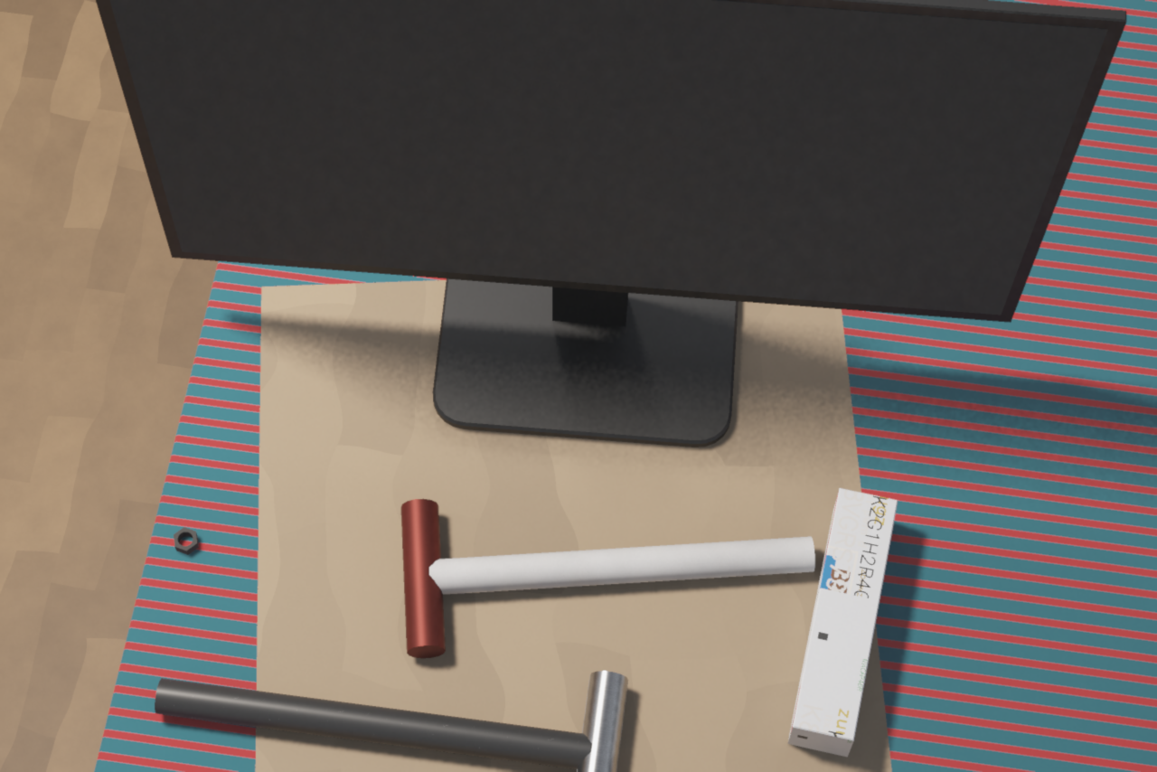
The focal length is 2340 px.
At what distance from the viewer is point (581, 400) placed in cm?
171.7

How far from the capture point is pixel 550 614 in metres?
1.655

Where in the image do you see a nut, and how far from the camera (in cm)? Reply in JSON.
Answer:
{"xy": [183, 534], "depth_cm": 167.3}

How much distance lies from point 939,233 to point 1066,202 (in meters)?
0.280

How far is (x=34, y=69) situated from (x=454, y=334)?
4.609 feet

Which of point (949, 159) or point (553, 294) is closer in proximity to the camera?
point (949, 159)

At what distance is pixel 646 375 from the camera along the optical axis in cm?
172.7

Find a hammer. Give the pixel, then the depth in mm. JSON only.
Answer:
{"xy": [563, 569], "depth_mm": 1643}

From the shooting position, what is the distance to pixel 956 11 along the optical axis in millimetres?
1339

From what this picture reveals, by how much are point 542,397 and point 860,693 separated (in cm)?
32.2

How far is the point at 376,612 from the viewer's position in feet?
5.426

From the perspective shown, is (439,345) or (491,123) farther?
(439,345)

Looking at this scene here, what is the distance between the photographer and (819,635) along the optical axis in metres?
1.609

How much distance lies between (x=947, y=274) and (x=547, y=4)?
39.6 centimetres

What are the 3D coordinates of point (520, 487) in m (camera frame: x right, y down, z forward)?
(-0.042, 0.074, 1.697)

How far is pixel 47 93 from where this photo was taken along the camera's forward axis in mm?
2944

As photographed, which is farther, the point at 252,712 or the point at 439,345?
the point at 439,345

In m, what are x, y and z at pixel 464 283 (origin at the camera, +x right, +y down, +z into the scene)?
(-0.086, -0.077, 1.758)

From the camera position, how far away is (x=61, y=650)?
103.28 inches
